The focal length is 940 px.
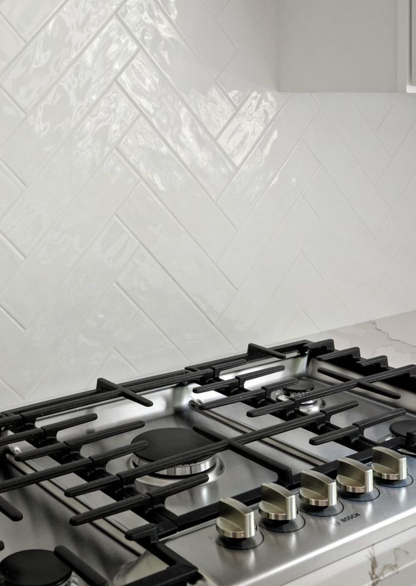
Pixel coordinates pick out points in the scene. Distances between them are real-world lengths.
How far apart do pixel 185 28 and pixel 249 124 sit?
219 mm

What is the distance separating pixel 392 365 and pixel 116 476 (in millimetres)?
727

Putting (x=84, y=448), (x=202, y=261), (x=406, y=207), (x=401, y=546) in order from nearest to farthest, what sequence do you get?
(x=401, y=546)
(x=84, y=448)
(x=202, y=261)
(x=406, y=207)

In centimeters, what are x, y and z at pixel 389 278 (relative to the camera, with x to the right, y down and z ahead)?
(37, -3, 198)

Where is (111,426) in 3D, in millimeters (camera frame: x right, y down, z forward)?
(-138, 188, 1358)

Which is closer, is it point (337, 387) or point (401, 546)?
point (401, 546)

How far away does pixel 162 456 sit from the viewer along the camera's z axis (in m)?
1.22

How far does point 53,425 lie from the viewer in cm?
128

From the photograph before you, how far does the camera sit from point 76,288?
1465mm

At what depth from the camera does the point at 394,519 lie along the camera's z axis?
1.07m

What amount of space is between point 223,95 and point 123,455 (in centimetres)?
69

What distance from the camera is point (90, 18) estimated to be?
4.61 ft

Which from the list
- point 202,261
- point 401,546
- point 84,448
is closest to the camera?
point 401,546

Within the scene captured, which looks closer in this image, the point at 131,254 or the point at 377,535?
the point at 377,535

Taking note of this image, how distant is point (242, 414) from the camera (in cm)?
144

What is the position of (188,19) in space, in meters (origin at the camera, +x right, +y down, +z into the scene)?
(-0.03, -0.46, 1.53)

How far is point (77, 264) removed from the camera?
146cm

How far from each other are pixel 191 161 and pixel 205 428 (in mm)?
456

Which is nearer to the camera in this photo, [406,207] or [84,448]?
[84,448]

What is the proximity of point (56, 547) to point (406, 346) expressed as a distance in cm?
98

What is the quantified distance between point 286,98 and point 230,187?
0.69 ft

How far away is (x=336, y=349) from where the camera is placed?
1.75m

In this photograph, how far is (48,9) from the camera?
1.35 m
